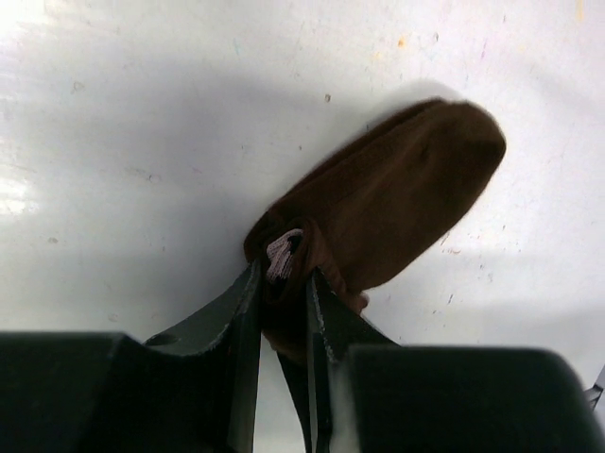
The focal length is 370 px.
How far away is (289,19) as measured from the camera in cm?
13.1

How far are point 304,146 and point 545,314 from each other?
1.087 feet

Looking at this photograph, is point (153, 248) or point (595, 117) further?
point (595, 117)

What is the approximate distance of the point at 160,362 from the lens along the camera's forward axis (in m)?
0.04

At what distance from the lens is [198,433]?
0.06 m

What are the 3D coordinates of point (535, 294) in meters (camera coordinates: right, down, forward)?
(0.208, 0.059, 0.324)

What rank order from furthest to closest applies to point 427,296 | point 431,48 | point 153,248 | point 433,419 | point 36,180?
point 427,296, point 431,48, point 153,248, point 36,180, point 433,419

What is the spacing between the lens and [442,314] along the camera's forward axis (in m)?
0.26

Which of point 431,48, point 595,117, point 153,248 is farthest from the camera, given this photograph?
point 595,117

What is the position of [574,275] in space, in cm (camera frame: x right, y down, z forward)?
(26.7, 4.5, 35.8)

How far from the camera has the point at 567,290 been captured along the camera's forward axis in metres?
0.36

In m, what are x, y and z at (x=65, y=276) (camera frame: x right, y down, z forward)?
(-0.079, 0.016, 0.122)

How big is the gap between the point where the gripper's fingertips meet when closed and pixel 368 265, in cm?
5.2

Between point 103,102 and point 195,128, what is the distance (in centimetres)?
2.9

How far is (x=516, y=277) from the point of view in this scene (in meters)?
0.29

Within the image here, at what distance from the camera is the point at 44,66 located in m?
0.10

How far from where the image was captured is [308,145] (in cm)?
15.3

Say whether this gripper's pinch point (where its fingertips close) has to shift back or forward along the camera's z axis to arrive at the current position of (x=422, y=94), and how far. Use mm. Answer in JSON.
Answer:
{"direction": "forward", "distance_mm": 26}

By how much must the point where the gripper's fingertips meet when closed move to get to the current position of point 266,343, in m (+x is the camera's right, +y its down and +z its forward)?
(-0.011, 0.038, 0.030)

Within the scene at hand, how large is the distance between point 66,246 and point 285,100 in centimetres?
9.2

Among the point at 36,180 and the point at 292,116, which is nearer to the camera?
the point at 36,180

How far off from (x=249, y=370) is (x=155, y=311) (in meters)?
0.07

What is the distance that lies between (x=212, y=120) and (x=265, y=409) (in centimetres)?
15.0

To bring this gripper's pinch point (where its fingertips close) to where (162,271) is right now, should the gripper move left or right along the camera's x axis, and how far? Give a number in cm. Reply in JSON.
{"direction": "left", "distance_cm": 4.6}

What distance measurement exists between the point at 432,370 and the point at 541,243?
321 millimetres

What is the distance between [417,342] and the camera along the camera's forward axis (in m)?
0.25

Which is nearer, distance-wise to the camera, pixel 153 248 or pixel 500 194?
pixel 153 248
